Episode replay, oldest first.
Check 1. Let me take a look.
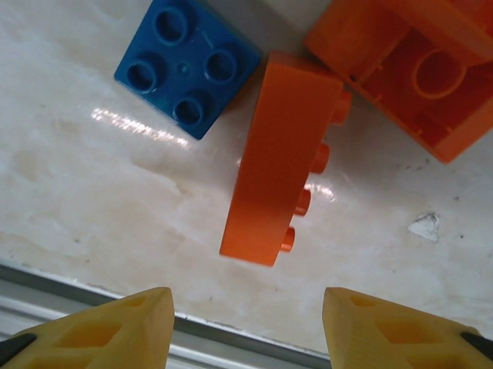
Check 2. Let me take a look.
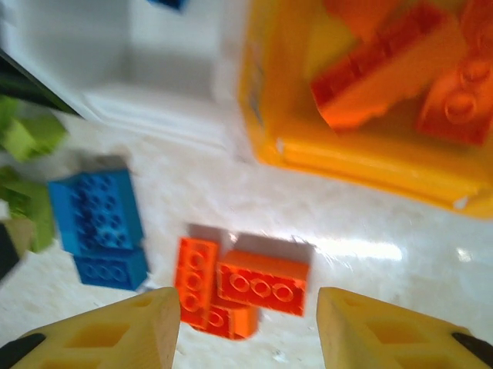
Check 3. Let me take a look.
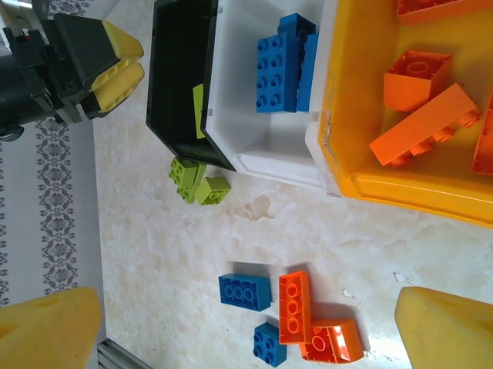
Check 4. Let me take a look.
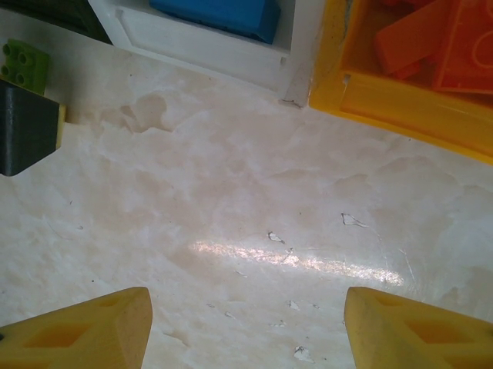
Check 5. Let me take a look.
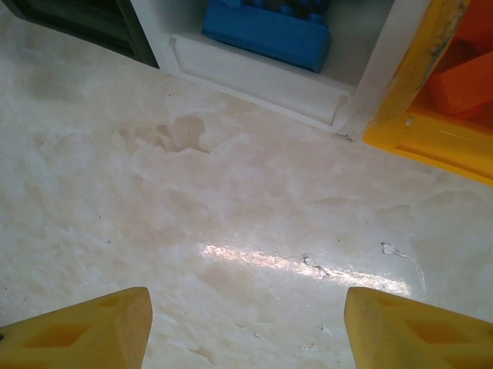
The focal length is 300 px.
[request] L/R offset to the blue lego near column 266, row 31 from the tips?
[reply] right 0.010 meters
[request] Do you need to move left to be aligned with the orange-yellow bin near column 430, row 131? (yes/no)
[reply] no
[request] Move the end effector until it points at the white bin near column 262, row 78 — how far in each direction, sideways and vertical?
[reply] right 0.008 meters / up 0.056 meters
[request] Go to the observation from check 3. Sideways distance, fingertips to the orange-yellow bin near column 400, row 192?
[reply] right 0.103 meters
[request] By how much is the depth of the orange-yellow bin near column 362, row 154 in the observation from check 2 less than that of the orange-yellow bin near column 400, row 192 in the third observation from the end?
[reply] 0.058 meters
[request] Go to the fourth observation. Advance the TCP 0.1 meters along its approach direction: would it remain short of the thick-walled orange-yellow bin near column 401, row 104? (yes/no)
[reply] no
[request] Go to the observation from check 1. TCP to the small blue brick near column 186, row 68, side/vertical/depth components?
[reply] left 0.017 meters / up 0.066 meters / forward 0.022 meters
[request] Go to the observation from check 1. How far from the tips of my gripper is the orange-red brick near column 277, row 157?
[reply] ~0.045 meters
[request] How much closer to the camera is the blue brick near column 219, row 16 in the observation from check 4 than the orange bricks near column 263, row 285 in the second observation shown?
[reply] 0.065 meters
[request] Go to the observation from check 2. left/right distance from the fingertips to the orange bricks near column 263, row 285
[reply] right 0.011 meters
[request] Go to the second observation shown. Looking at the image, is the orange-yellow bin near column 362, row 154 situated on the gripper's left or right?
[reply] right
